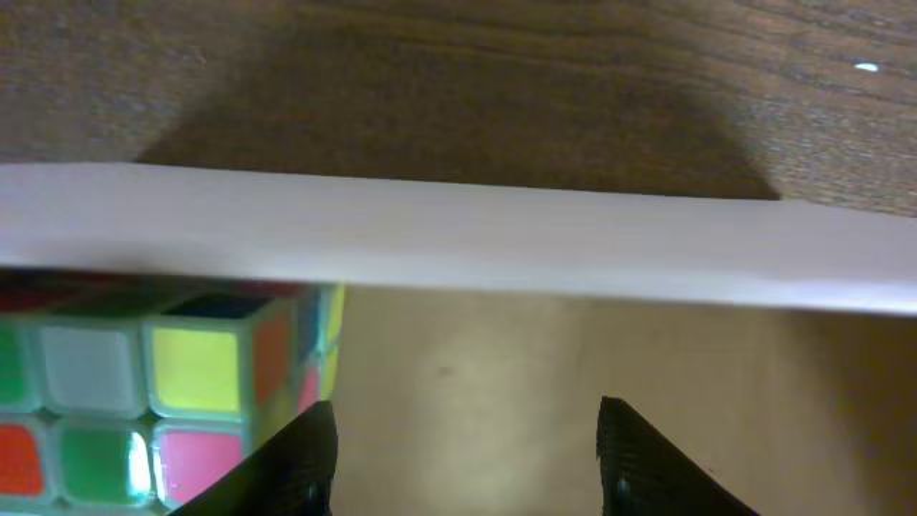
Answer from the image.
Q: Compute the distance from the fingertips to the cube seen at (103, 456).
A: Close to 7.1 cm.
